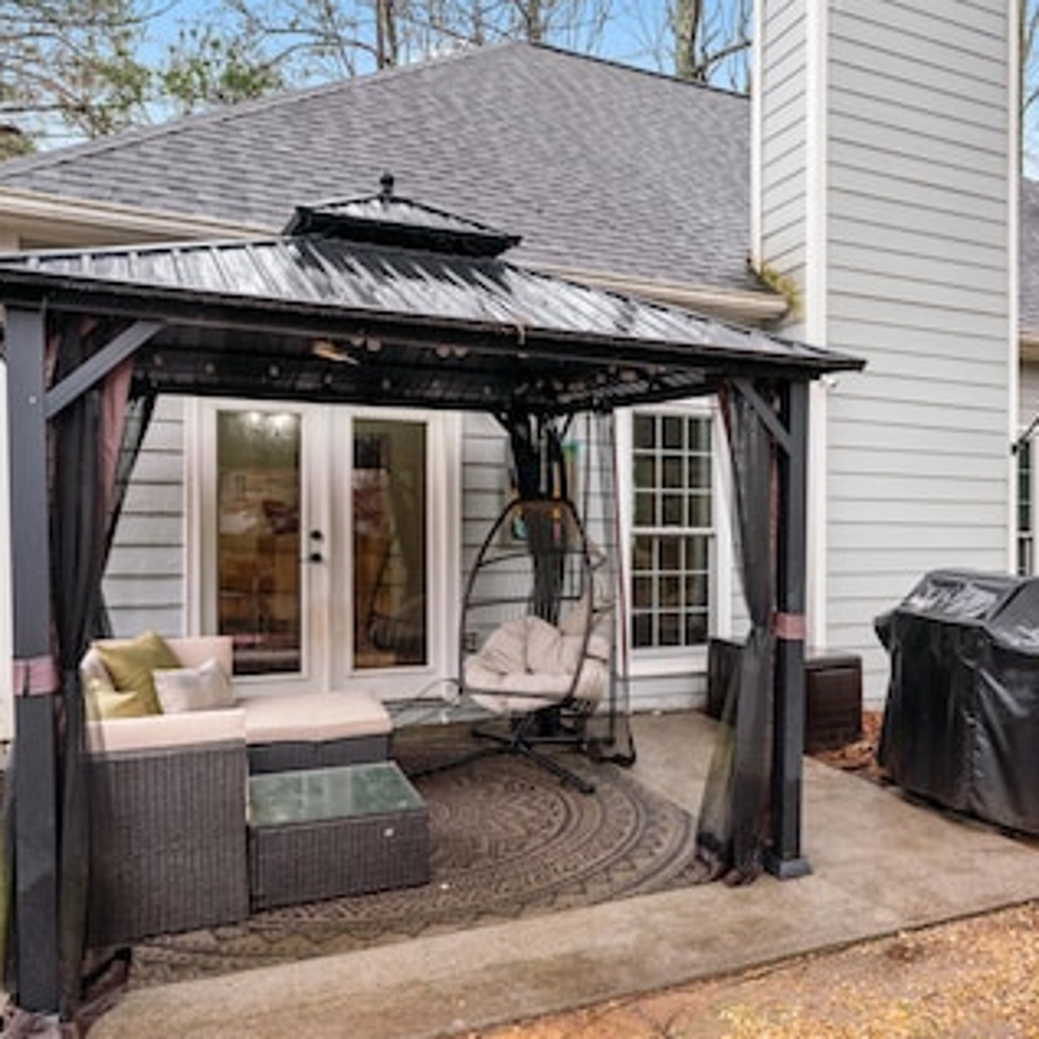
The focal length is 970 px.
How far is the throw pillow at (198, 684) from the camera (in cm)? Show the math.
Edges: (156, 695), (231, 682)
Actual size ≈ 29.4 cm
Size in pixels = √((231 − 156)² + (695 − 682)²) = 76 px
Depth = focal length × actual size / size in pixels = 970 × 29.4 / 76 = 375.2 cm
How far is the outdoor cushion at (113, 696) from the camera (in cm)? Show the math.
Edges: (85, 696), (155, 696)
Actual size ≈ 24.1 cm
Size in pixels = 155 − 85 = 70 px
Depth = focal length × actual size / size in pixels = 970 × 24.1 / 70 = 334.0 cm
